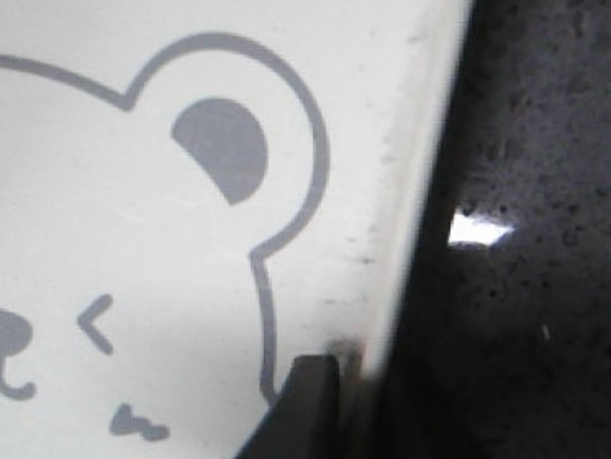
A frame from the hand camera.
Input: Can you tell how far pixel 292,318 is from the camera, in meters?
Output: Approximately 0.125 m
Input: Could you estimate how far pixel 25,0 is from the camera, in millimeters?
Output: Approximately 132 mm
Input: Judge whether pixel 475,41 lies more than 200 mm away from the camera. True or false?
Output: False
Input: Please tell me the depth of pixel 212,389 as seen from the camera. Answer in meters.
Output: Approximately 0.132 m
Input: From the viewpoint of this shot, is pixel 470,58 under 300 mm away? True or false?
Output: True
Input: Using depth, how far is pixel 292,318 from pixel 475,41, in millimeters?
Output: Approximately 50 mm
